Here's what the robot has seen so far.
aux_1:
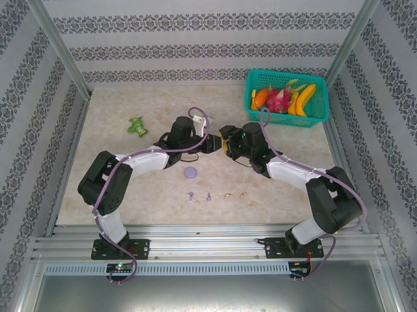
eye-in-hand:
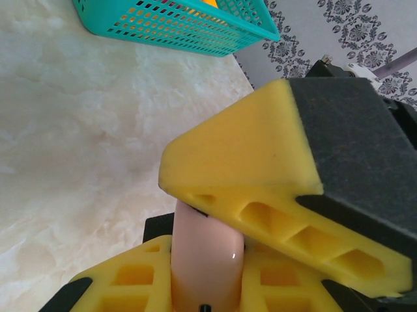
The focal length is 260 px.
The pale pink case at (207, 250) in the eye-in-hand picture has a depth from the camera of 64 mm.
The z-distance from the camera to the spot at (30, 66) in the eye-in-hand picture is 224 mm.
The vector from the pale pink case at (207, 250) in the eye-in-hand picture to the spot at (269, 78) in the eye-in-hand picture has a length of 598 mm.
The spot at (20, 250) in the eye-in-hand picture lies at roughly 171 mm from the camera.
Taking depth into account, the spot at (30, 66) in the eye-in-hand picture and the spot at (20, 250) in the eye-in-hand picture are 156 mm apart.
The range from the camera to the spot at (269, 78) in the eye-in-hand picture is 602 mm.
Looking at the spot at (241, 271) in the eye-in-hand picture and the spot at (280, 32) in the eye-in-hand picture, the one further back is the spot at (280, 32) in the eye-in-hand picture.
